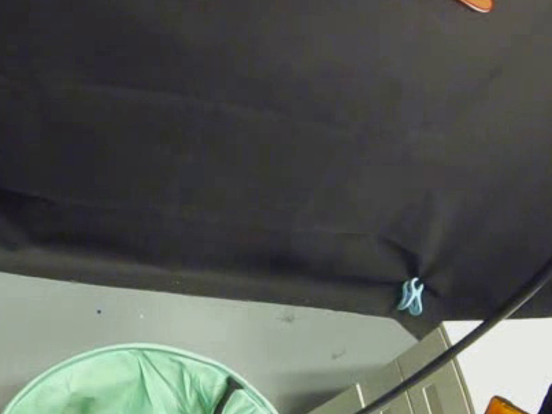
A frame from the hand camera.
Give me the range from the camera to the point at (x=384, y=342). (in mm) Tell me briefly. -> Depth: 1316 mm.
What's the z-distance of the point at (x=314, y=243) from the camera? (in mm) Tell me briefly. -> 1062 mm or so.
How far off is the point at (x=171, y=328) from whoever took this picture? (in mm) Tell me briefly. -> Estimated at 1044 mm.
Is the point at (x=433, y=244) set back farther from the camera than the point at (x=443, y=366)? -> Yep.
